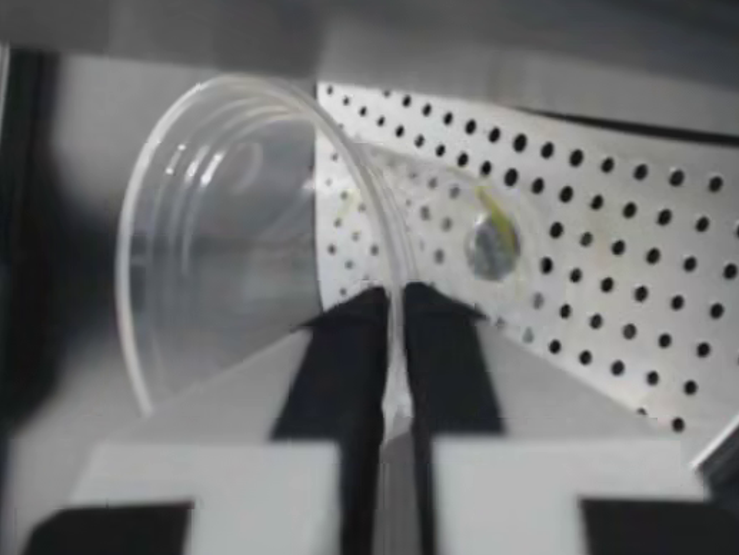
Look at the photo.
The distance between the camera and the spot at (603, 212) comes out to 20.6 cm.
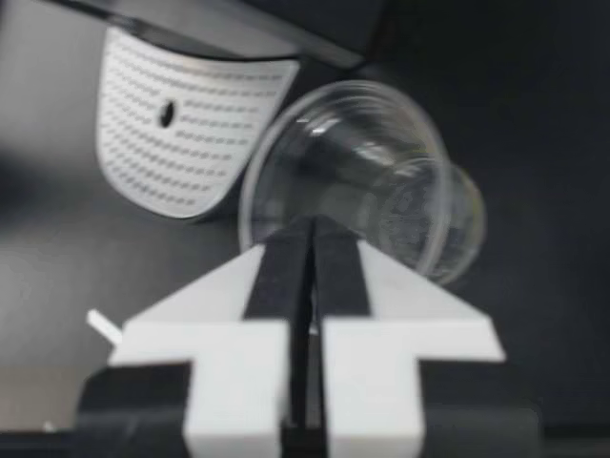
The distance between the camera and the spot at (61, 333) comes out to 46.7 cm.
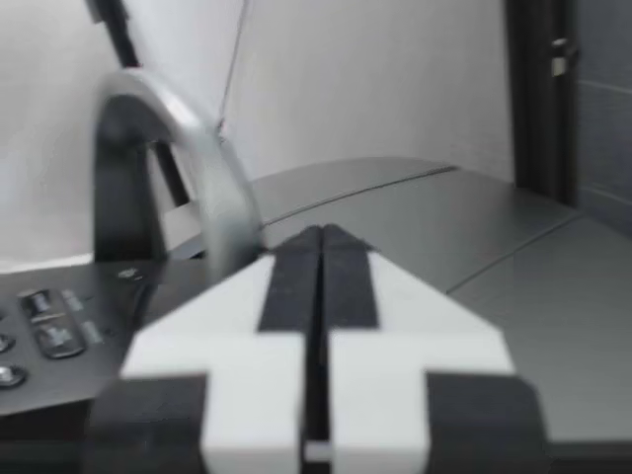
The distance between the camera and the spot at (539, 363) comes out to 18.3 cm.
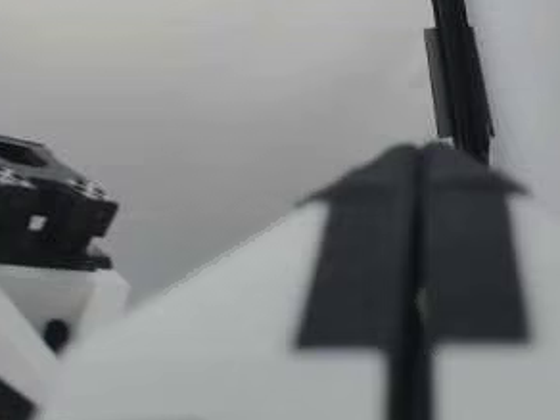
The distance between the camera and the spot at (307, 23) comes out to 99.4 cm.
